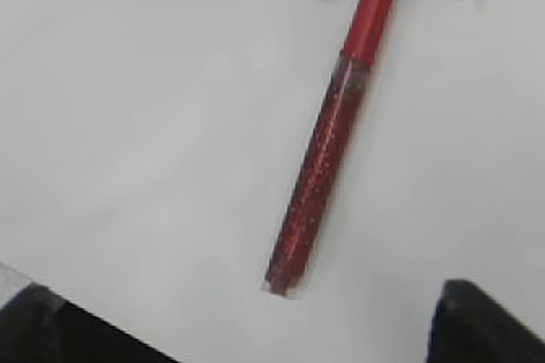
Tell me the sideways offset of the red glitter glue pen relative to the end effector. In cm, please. right: 4.7
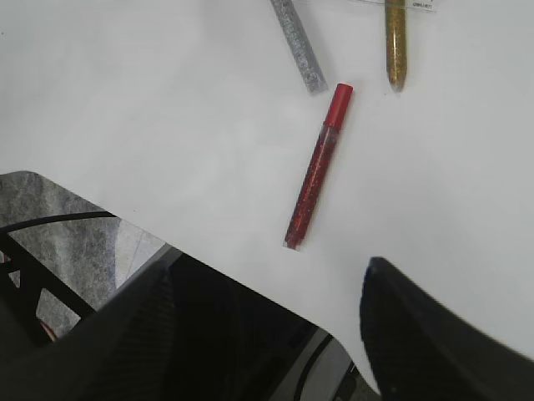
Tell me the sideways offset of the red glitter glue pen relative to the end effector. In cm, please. right: 5.2
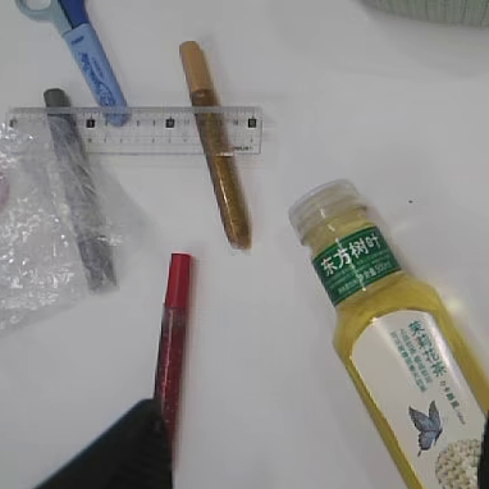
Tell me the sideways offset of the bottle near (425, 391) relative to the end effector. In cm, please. right: 5.1
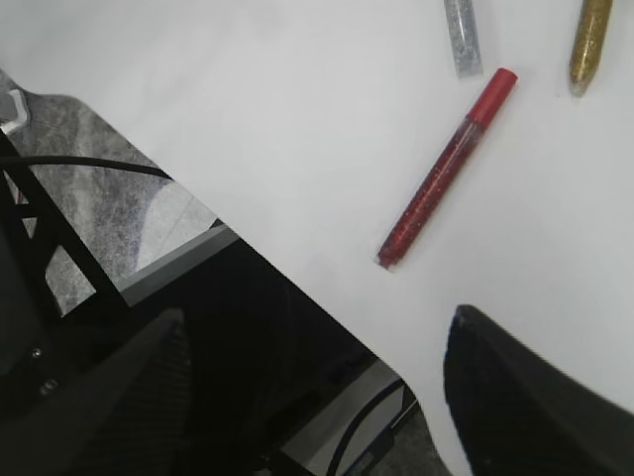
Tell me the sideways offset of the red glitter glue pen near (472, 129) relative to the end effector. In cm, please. right: 9.2
